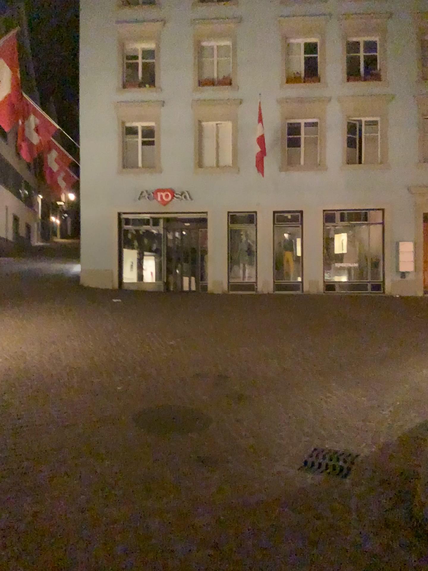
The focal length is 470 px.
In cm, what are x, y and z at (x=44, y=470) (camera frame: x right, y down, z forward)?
(-114, 129, 320)

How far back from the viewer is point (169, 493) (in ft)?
9.77

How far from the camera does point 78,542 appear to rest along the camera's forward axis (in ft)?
8.09

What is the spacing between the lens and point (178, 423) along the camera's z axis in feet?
13.6

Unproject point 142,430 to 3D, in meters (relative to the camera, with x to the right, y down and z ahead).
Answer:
(-0.59, 1.26, 3.97)

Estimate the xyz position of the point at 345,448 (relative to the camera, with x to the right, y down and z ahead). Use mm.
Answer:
(1056, 1347, 3781)

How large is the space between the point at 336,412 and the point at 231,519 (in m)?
2.10

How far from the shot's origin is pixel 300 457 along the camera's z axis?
142 inches

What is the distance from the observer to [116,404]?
4.59 metres

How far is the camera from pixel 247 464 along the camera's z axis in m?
3.44

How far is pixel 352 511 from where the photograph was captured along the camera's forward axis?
2.83 meters

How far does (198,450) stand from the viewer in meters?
3.63

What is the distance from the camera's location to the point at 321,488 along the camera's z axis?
3.11 m

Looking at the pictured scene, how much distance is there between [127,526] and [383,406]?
9.53 ft
